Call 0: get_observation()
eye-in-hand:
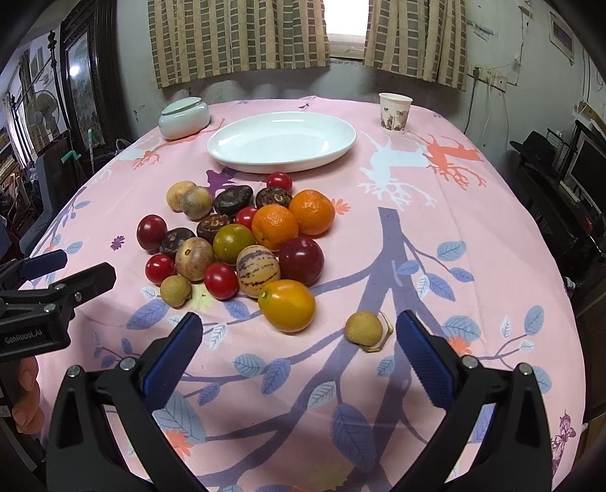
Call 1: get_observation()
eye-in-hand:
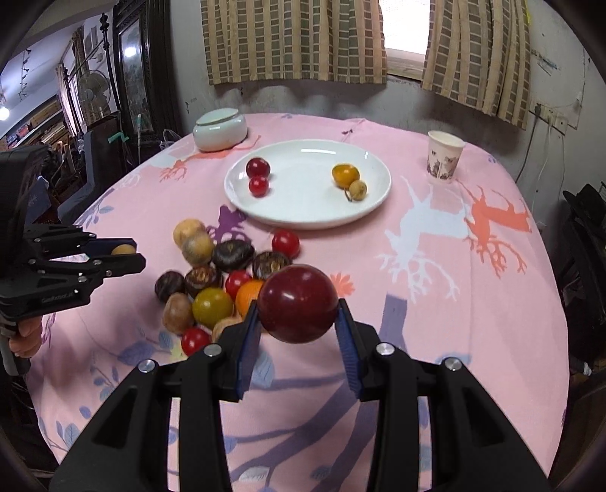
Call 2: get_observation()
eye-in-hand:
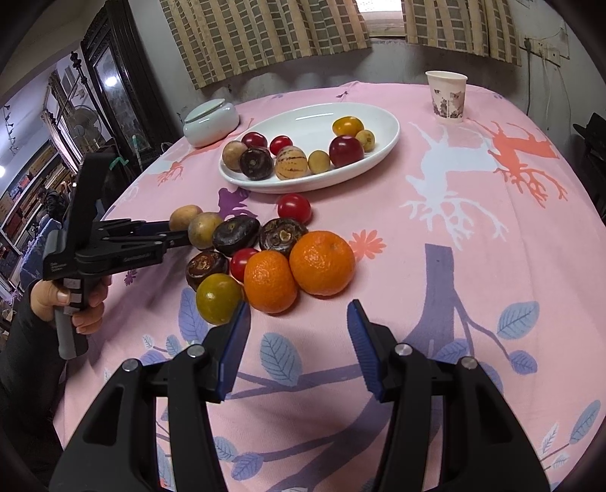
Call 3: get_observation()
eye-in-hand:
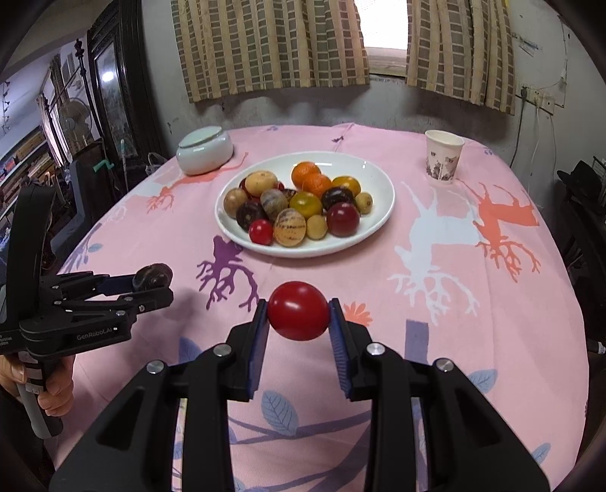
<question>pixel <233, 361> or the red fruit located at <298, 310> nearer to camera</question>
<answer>Pretty sure it's pixel <233, 361>.</answer>
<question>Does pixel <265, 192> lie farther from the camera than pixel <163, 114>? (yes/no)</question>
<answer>no</answer>
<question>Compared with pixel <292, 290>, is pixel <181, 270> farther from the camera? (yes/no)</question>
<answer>yes</answer>
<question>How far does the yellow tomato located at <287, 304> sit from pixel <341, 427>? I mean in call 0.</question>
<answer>Approximately 9.6cm.</answer>
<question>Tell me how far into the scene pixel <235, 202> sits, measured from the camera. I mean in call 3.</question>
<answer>The depth is 30.2cm.</answer>
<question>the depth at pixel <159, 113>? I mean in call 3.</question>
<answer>Pixel <159, 113> sits about 116.7cm away.</answer>
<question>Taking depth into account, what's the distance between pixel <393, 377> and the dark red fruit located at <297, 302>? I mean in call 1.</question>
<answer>They're about 4.9cm apart.</answer>
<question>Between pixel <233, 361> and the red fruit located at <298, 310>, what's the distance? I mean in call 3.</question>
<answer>They're about 4.1cm apart.</answer>
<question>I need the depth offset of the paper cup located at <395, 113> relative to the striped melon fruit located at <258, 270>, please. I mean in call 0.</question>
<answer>21.9cm.</answer>
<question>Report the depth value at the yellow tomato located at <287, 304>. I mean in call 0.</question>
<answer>Roughly 15.5cm.</answer>
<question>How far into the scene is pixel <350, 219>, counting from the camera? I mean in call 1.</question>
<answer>I'd estimate 27.1cm.</answer>
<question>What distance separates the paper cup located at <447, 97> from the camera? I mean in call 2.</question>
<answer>The paper cup located at <447, 97> sits about 25.1cm away.</answer>
